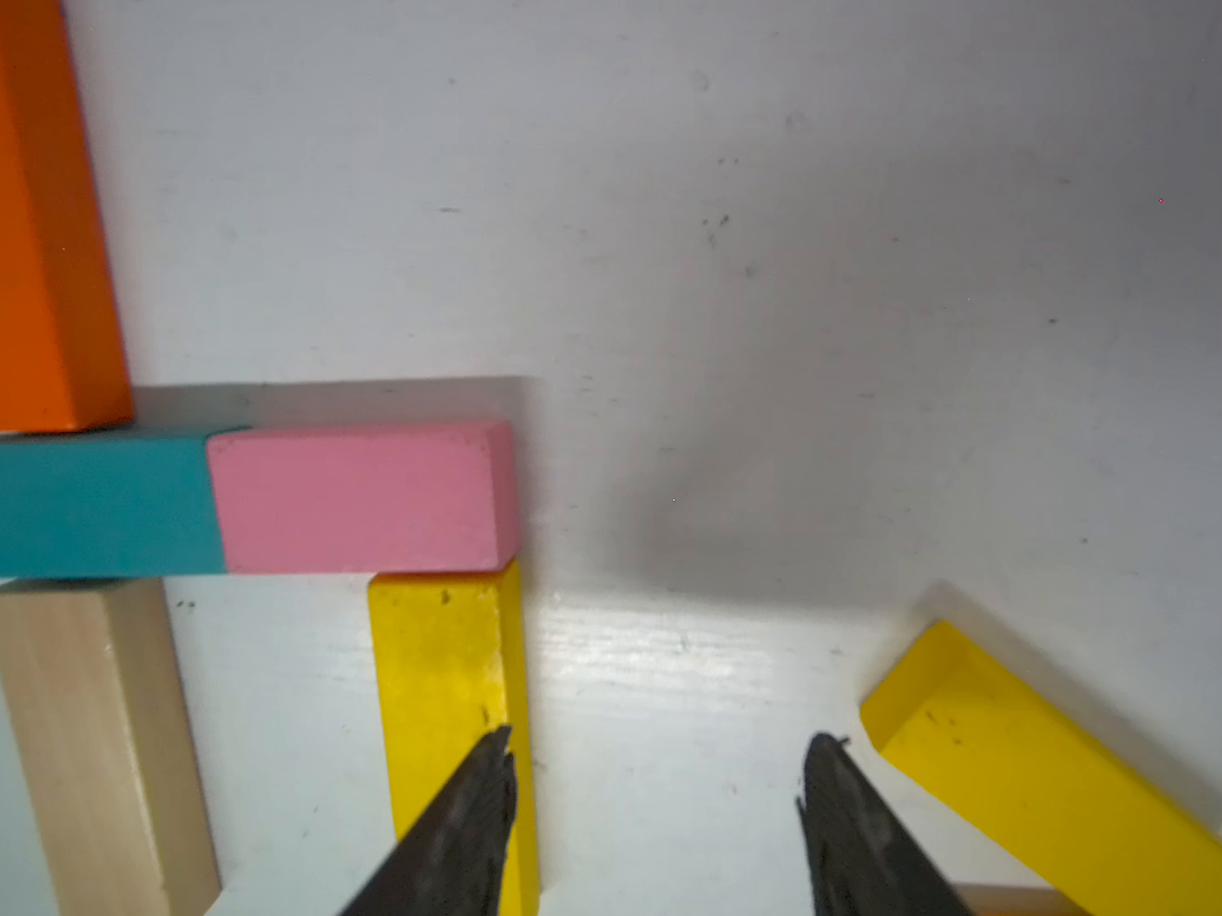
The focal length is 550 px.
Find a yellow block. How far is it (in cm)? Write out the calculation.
Position in the image: (956, 721)
Edges: (1021, 861), (1108, 752)
Apparent span = √((1108 - 1021)² + (861 - 752)²) = 139 px
True span ≈ 3.0 cm
Distance = focal length × true span / apparent span = 550 × 3.0 / 139 = 11.9 cm
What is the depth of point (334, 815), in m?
0.143
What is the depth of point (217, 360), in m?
0.122
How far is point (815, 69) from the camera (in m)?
0.108
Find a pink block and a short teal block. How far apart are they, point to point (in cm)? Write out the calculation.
Pink block: at (348, 499), depth ≈ 11.3 cm
Short teal block: at (91, 505), depth ≈ 11.6 cm
Gap across the image ≈ 5.5 cm
Depth gap = 11.6 - 11.3 = 0.3 cm
Total distance = √(gap across the image² + depth gap²) = √(5.5² + 0.3²) = 5.5 cm
